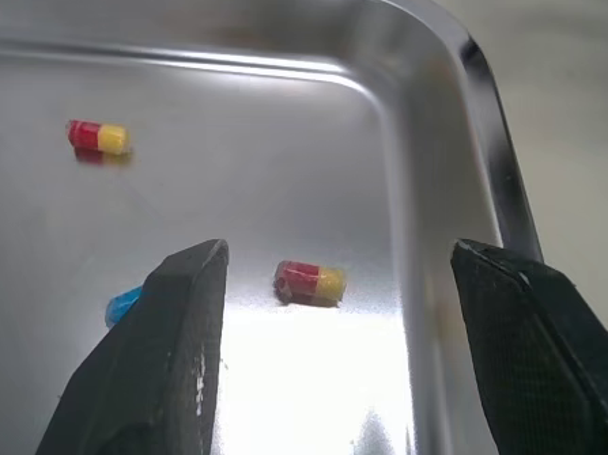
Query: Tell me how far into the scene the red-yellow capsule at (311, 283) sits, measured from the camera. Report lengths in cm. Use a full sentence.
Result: The red-yellow capsule at (311, 283) sits 14 cm from the camera.
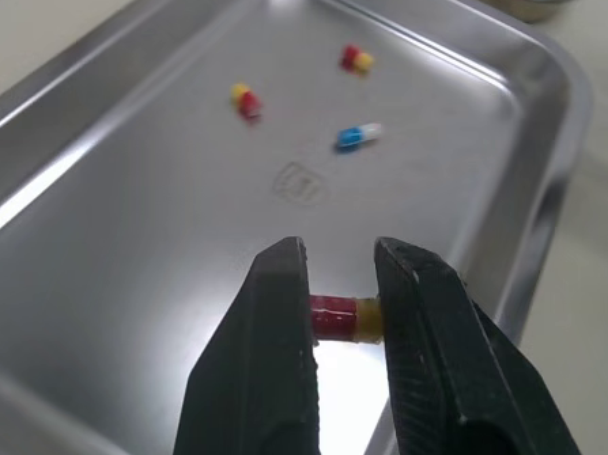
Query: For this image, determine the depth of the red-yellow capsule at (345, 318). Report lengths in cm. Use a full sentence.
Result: Seen from the camera, the red-yellow capsule at (345, 318) lies at a depth of 9 cm.
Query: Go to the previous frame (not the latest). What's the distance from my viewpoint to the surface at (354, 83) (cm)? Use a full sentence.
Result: The depth of the surface at (354, 83) is 18 cm.
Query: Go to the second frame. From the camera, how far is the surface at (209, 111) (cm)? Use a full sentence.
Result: The depth of the surface at (209, 111) is 24 cm.
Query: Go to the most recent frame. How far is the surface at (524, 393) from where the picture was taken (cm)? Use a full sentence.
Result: The surface at (524, 393) has a depth from the camera of 6 cm.
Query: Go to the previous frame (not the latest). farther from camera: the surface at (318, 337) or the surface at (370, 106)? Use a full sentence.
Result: From the camera's viewpoint, the farther of the surface at (318, 337) and the surface at (370, 106) is the surface at (370, 106).
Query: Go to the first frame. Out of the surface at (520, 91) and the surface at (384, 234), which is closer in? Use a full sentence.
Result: Measured from the camera, the closer of the surface at (520, 91) and the surface at (384, 234) is the surface at (384, 234).
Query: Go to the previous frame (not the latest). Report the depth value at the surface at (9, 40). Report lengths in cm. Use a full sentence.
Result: The distance between the lens and the surface at (9, 40) is 18 cm.
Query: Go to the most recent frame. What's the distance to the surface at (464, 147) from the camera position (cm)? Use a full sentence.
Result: Relative to the camera, the surface at (464, 147) sits at a depth of 26 cm.
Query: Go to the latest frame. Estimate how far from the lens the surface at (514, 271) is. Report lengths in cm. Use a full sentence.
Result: The depth at the surface at (514, 271) is 20 cm.
